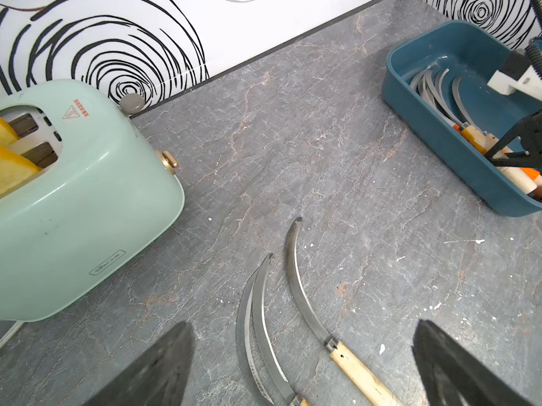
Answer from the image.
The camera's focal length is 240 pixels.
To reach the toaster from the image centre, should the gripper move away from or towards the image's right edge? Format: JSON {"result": "away from"}
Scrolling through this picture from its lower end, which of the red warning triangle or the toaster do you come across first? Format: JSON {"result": "the toaster"}
